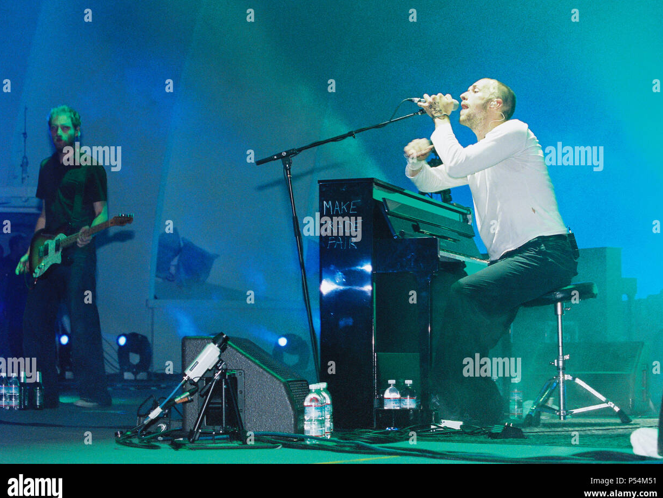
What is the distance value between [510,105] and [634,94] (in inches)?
114

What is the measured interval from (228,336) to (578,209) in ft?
13.7

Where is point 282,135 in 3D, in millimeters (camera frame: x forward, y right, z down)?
(7701, -524, -1203)

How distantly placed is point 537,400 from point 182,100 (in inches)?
200

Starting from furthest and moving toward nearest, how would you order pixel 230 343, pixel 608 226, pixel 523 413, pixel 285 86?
1. pixel 285 86
2. pixel 608 226
3. pixel 523 413
4. pixel 230 343

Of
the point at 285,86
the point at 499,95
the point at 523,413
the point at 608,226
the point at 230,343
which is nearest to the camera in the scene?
the point at 230,343

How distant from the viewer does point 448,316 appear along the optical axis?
3519 mm

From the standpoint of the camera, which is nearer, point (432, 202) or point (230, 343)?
point (230, 343)

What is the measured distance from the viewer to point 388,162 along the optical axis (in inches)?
290

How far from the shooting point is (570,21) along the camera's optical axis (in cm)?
639

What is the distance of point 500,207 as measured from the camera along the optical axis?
3670 millimetres

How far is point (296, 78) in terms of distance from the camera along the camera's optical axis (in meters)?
7.50

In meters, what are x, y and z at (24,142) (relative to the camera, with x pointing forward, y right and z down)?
(7.34, -3.12, -1.08)

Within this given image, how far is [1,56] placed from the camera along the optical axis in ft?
23.6

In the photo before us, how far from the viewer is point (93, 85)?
294 inches

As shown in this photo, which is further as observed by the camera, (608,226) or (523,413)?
(608,226)

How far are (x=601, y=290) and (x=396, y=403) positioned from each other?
276cm

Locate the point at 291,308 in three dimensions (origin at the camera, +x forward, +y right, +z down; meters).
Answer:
(7.90, -0.43, 0.65)

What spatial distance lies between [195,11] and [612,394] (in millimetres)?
5365

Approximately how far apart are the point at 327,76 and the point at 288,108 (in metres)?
0.57

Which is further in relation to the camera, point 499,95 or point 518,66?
point 518,66

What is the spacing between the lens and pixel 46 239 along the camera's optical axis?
503 centimetres

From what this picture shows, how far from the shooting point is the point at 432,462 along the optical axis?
2.46m
